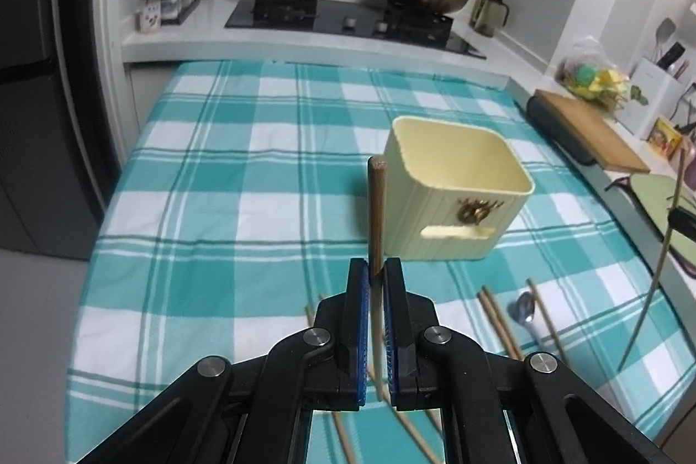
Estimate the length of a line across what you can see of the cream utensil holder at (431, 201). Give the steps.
Real span ≈ 17.5 cm
Edge pixels: (458, 259), (459, 124)
Apparent span = √((459 − 458)² + (259 − 124)²) = 135 px
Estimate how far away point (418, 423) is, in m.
0.257
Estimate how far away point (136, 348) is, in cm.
24.1
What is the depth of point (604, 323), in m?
0.376
